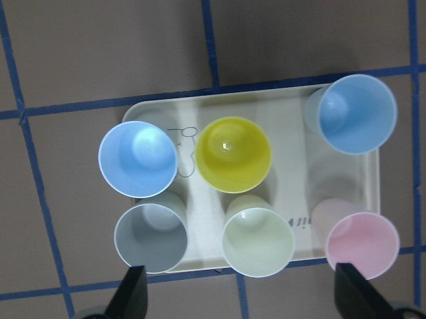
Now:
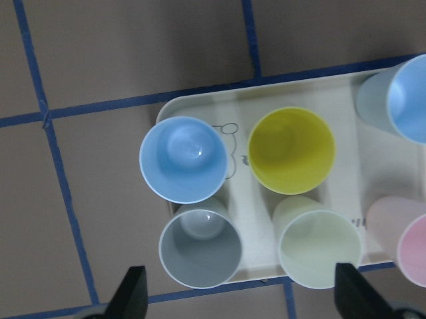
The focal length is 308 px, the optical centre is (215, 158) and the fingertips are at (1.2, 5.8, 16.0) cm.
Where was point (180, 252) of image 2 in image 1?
[138, 241]
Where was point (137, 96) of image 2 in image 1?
[107, 98]
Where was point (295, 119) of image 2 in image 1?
[242, 126]
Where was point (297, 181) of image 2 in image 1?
[240, 181]
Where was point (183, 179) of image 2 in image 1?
[143, 176]
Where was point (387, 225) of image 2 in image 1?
[324, 224]
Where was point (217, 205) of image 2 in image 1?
[176, 200]
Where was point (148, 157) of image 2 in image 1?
[109, 155]
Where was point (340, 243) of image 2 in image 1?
[278, 238]
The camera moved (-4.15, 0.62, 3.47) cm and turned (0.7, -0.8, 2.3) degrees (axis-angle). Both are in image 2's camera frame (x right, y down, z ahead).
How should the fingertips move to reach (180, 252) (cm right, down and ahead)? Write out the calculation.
Match in image 1: (138, 241)
Lens distortion: small
Corrected for the turn = (138, 241) rotated by (-0.7, 0.8, -2.3) degrees = (146, 248)
Shift in x = 146 - 180 = -34 px
Pixels from centre = 146 - 215 = -69 px
Depth = (focal length * move right - pixels from centre * move ahead) / shift = (308 * (-4.15) - (-69) * 3.47) / (-34) = (-1278.2 - (-239.43)) / (-34) = -1038.77 / (-34) = 30.6 cm
Right of the camera = (x - centre x) * depth / focal length = (180 - 215) * 30.6 / 308 = -3.5 cm
Down from the camera = (y - centre y) * depth / focal length = (252 - 158) * 30.6 / 308 = 9.3 cm
Offset = (right, down, depth) - fingertips = (-3.5, 9.3, 30.6) - (1.2, 5.8, 16.0) = (-4.7, 3.5, 14.6) cm
If I closed now, would that point be between the fingertips? no
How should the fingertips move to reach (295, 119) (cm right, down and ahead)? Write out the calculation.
Match in image 1: (242, 126)
Lens distortion: small
Corrected for the turn = (242, 126) rotated by (-0.7, 0.8, -2.3) degrees = (245, 129)
Shift in x = 245 - 295 = -50 px
Pixels from centre = 245 - 215 = 30 px
Depth = (focal length * move right - pixels from centre * move ahead) / shift = (308 * (-4.15) - 30 * 3.47) / (-50) = (-1278.2 - 104.1) / (-50) = -1382.3 / (-50) = 27.6 cm
Right of the camera = (x - centre x) * depth / focal length = (295 - 215) * 27.6 / 308 = 7.2 cm
Down from the camera = (y - centre y) * depth / focal length = (119 - 158) * 27.6 / 308 = -3.5 cm
Offset = (right, down, depth) - fingertips = (7.2, -3.5, 27.6) - (1.2, 5.8, 16.0) = (6.0, -9.3, 11.6) cm
If I closed now, would that point be between the fingertips? no
